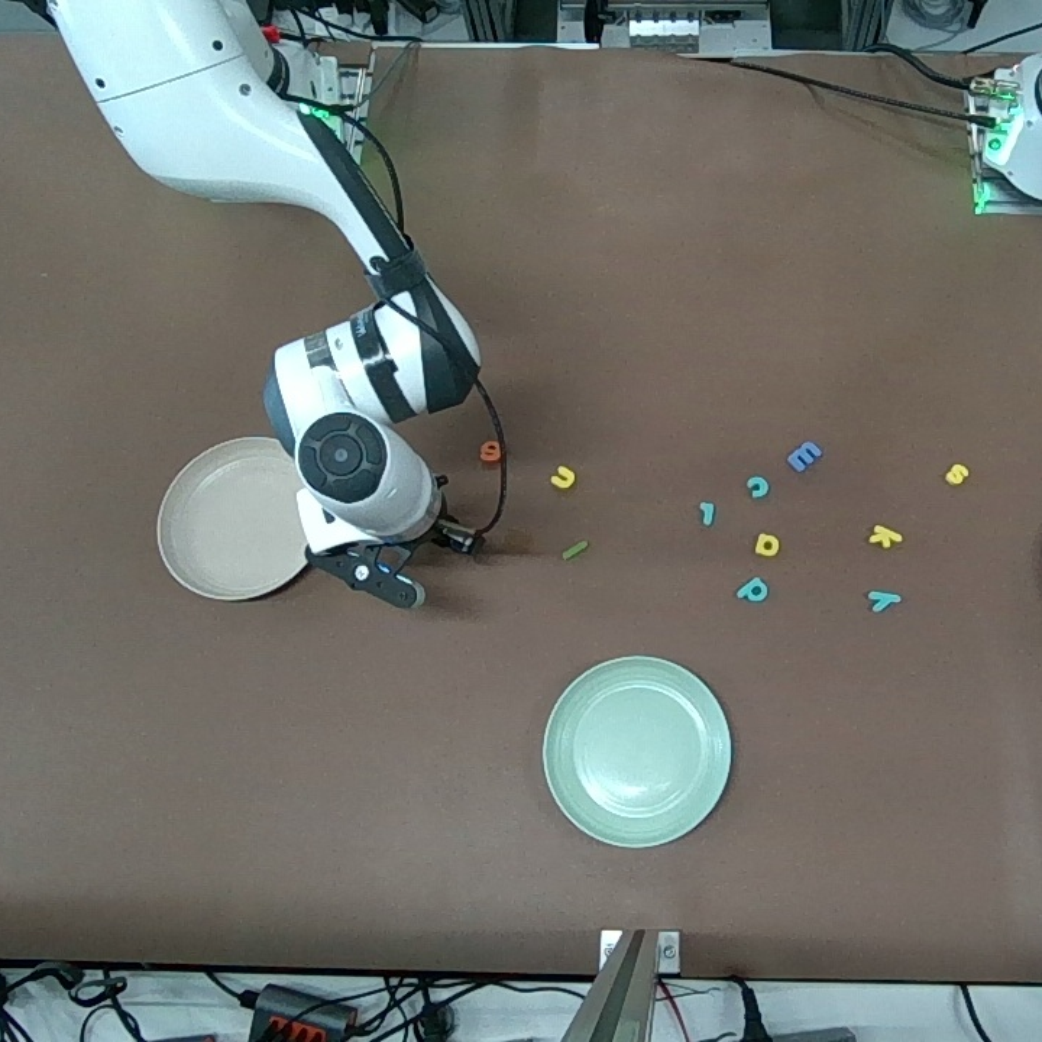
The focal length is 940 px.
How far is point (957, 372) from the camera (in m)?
1.183
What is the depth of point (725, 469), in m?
1.140
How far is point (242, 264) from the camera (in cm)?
123.5
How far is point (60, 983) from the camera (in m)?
0.958
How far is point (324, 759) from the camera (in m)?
1.027
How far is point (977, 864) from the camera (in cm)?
99.4
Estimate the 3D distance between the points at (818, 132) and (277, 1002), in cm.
122.6
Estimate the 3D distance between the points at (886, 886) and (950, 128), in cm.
98.7
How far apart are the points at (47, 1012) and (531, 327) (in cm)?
90.6
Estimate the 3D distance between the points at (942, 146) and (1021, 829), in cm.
88.8
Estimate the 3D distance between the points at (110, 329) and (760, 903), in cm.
105.2
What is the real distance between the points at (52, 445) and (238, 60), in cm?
68.5
